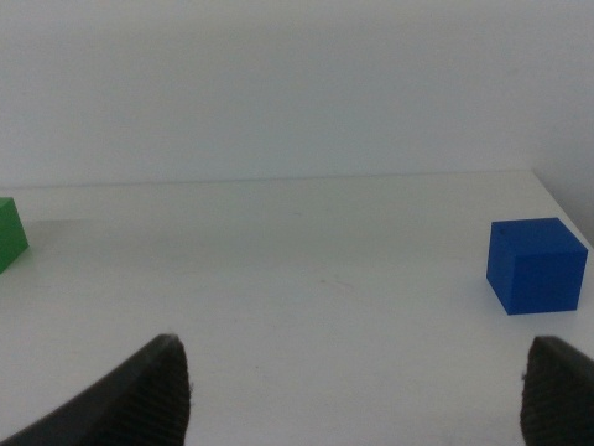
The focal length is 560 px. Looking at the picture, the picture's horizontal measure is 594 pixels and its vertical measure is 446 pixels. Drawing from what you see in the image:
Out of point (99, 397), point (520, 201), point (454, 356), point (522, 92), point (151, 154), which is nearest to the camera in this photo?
point (99, 397)

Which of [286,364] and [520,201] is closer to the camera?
[286,364]

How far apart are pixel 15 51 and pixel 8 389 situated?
1.314 ft

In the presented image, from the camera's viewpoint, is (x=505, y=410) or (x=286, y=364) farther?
(x=286, y=364)

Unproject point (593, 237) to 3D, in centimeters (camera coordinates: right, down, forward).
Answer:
(36.2, 1.7, 67.2)

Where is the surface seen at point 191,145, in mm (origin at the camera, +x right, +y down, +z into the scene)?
(-122, -89, 650)

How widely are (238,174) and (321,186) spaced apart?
0.102 metres

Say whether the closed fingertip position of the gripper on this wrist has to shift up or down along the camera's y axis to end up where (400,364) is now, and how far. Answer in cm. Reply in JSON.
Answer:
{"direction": "down", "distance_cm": 5.8}

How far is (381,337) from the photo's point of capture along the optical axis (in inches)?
15.05

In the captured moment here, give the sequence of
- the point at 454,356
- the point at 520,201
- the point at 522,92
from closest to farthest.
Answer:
the point at 454,356 < the point at 520,201 < the point at 522,92

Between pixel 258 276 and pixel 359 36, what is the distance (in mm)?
283

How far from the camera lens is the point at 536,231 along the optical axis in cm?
40.0

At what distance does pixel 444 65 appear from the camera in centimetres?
59.1

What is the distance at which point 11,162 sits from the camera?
67.5 centimetres

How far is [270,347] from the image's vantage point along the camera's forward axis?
0.382m

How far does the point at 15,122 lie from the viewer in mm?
652

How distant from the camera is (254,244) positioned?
51.6 cm

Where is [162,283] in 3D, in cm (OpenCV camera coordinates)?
(-11.1, 5.0, 46.8)

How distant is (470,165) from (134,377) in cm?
59.6

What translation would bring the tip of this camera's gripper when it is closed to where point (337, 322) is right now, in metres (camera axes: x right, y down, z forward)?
(0.017, 0.039, 0.283)

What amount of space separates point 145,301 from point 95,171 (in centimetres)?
28.5

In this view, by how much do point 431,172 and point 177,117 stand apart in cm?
29.7

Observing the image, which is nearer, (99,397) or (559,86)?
(99,397)

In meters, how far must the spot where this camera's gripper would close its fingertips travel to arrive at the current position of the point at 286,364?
0.254

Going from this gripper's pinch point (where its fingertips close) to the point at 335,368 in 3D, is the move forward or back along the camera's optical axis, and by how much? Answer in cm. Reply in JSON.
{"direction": "forward", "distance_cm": 24.0}

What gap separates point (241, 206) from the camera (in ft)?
1.959

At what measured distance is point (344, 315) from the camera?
408 millimetres
